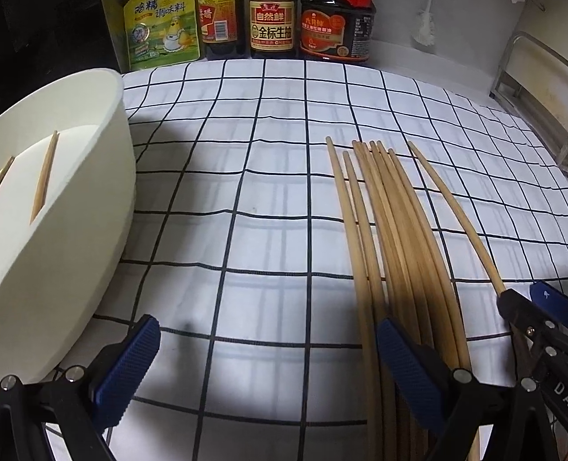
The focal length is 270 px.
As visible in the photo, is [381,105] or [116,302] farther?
[381,105]

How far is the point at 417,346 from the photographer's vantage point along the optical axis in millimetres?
83

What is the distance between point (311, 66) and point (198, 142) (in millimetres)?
169

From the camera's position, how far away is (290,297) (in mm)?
139

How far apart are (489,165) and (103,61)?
0.547 m

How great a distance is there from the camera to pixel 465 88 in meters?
0.373

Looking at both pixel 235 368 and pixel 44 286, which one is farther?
pixel 235 368

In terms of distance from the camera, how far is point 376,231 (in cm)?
16.7

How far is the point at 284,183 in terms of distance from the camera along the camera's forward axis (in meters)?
0.188

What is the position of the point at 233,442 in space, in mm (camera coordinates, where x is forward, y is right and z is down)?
(93, -21, 95)

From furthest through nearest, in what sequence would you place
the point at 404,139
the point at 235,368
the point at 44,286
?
the point at 404,139
the point at 235,368
the point at 44,286

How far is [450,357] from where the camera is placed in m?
0.116

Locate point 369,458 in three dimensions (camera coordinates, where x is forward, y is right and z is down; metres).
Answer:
(0.089, 0.042, 0.106)

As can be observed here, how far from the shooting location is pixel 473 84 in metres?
0.368

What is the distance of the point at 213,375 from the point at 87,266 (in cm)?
7.9

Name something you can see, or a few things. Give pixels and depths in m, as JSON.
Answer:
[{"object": "cream tub", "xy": [61, 254], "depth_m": 0.079}, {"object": "checked cloth", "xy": [252, 191], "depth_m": 0.182}]

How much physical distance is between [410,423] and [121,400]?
0.127 m

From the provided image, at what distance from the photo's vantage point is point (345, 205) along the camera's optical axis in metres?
0.176
